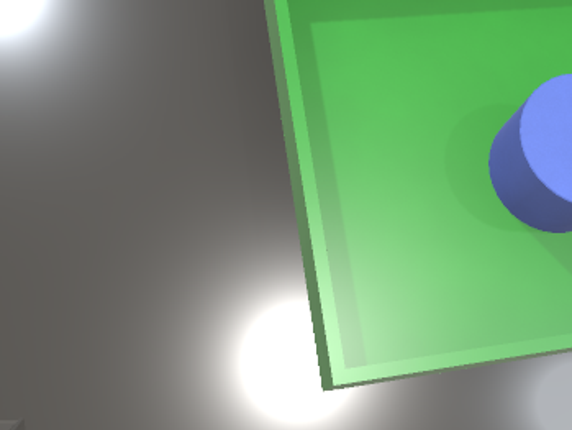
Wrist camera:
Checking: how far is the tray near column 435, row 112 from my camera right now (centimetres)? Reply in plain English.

I'd say 37.6 cm.

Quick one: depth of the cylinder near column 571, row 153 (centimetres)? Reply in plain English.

The camera is 33.1 cm from the cylinder near column 571, row 153.

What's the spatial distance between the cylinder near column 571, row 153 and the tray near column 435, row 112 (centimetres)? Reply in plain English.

About 7.0 cm, straight-line.

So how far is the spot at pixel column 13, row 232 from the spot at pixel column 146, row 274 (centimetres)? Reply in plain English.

Roughly 5.6 cm.

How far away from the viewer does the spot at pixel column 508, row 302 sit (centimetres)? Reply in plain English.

Roughly 35.4 cm from the viewpoint.

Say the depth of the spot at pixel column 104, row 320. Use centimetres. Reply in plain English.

Somewhere near 34.0 cm.

